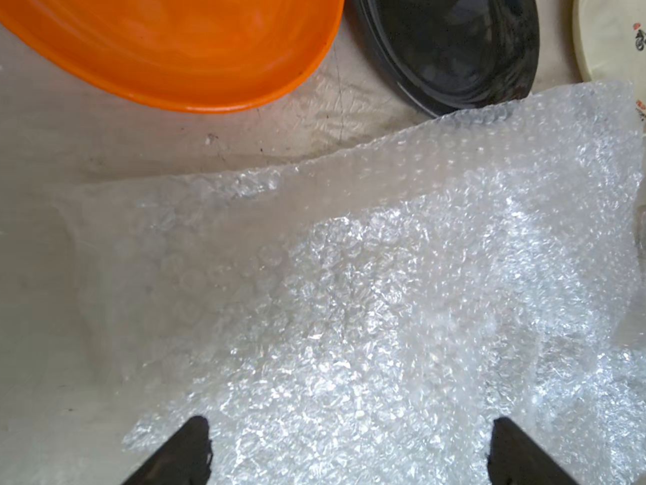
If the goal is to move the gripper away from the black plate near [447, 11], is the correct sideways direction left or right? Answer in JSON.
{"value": "left"}
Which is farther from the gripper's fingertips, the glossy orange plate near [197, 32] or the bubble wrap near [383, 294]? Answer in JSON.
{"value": "glossy orange plate"}
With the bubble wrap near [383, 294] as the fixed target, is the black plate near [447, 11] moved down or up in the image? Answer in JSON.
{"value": "down"}
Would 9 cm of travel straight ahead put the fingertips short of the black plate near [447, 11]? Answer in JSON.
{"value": true}
